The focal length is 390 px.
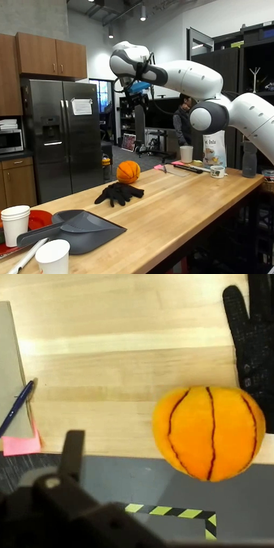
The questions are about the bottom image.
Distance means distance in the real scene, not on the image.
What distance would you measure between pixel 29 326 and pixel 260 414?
349 mm

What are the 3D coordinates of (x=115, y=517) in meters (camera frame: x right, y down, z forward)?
(-0.005, 0.025, 0.093)

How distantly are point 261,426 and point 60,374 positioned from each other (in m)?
0.300

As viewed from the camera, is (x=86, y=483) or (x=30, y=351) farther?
(x=86, y=483)

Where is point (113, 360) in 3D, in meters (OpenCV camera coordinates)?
(-0.034, -0.073, 0.565)

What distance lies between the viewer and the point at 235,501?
5.627 ft

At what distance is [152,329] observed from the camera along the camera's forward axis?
1.746 ft

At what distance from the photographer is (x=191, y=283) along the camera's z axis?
495mm

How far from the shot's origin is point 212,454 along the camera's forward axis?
45.5 cm

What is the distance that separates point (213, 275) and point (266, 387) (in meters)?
0.156

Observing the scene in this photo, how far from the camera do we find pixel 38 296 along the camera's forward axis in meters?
0.555

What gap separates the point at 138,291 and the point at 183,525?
150.3cm

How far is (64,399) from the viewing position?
2.003 ft

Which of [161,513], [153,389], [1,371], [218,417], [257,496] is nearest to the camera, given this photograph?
[218,417]

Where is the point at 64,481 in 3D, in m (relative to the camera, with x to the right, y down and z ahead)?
(-0.022, 0.021, 0.118)

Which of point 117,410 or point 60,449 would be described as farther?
point 60,449

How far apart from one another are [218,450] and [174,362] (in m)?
0.150

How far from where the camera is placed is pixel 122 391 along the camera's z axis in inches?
22.83

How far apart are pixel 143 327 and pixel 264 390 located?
0.586ft

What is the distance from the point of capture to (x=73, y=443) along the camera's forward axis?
0.472 ft

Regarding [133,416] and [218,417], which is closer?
[218,417]

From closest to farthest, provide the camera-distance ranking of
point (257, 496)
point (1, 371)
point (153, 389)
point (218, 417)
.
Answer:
point (218, 417), point (153, 389), point (1, 371), point (257, 496)

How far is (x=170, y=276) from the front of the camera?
49.9 centimetres
